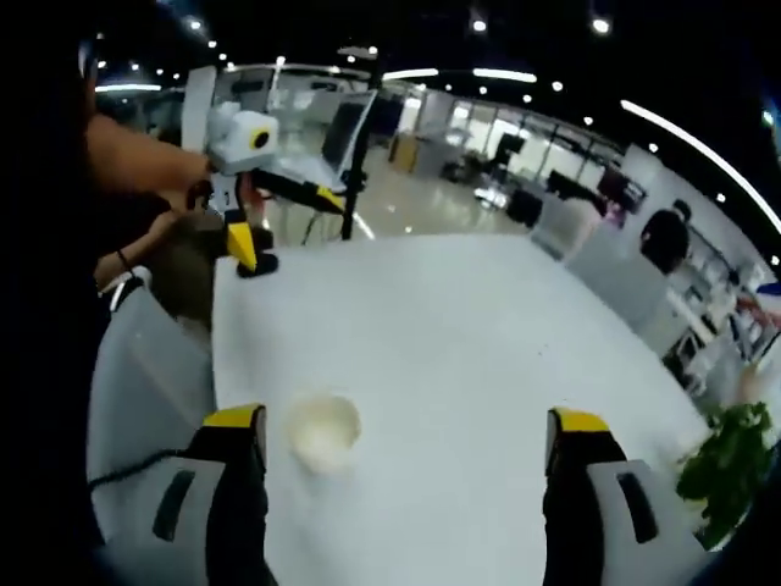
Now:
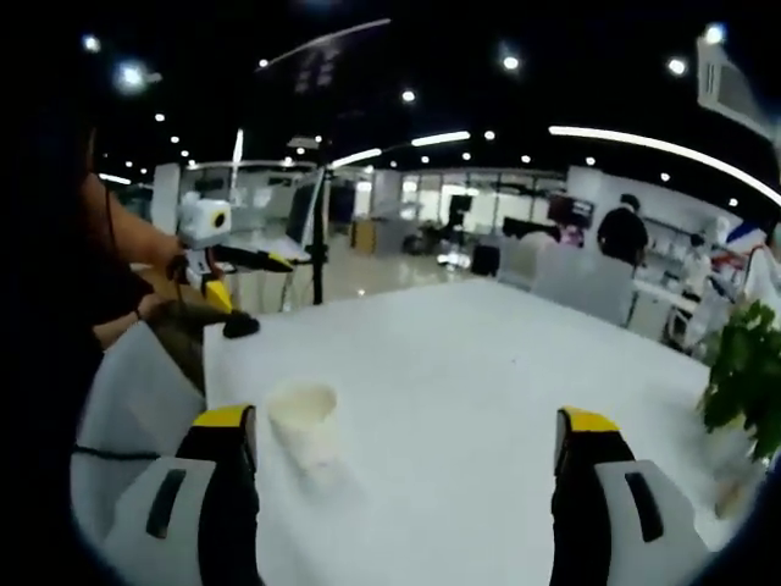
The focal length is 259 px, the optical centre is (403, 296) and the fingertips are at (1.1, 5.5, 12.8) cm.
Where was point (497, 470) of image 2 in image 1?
[498, 477]
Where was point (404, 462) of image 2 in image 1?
[412, 457]
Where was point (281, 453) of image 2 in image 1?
[292, 451]
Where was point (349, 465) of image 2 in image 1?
[359, 457]
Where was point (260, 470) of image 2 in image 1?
[270, 470]
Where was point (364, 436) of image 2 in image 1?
[376, 423]
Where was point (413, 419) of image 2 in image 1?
[428, 407]
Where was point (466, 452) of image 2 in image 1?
[474, 454]
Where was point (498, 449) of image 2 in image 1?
[504, 455]
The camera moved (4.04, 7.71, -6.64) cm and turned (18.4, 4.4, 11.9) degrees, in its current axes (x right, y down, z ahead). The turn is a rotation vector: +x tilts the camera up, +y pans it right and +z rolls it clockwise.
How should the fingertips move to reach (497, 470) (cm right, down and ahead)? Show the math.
In image 1: (498, 477)
Lens distortion: too large to triangulate
Estimated depth ≈ 26.4 cm
Right of the camera ≈ 12.1 cm
Down from the camera ≈ 22.5 cm
Offset = (right, down, depth) − fingertips = (12.1, 22.5, 26.4) − (1.1, 5.5, 12.8) = (11.0, 17.0, 13.6) cm
Would closing now pinch that exact spot? no
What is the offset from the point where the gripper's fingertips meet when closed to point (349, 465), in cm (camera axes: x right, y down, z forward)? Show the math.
In image 1: (359, 457)
Lens distortion: large, but it has little effect on this depth
With the camera's turn undone = (359, 457) rotated by (-18.4, -4.4, -11.9) degrees = (377, 622)
Parallax in y = 622 − 465 = 157 px
Pixels from centre = 622 − 296 = 326 px
Depth = (focal length × move down − pixels from centre × move ahead) / parallax = (259 × 7.71 − 326 × (-6.64)) / 157 = (1996.89 − (-2164.64)) / 157 = 4161.53 / 157 = 26.5 cm
Right of the camera ≈ -6.7 cm
Down from the camera ≈ 20.8 cm
Offset = (right, down, depth) − fingertips = (-6.7, 20.8, 26.5) − (1.1, 5.5, 12.8) = (-7.8, 15.3, 13.7) cm
Would closing now pinch that exact spot? no
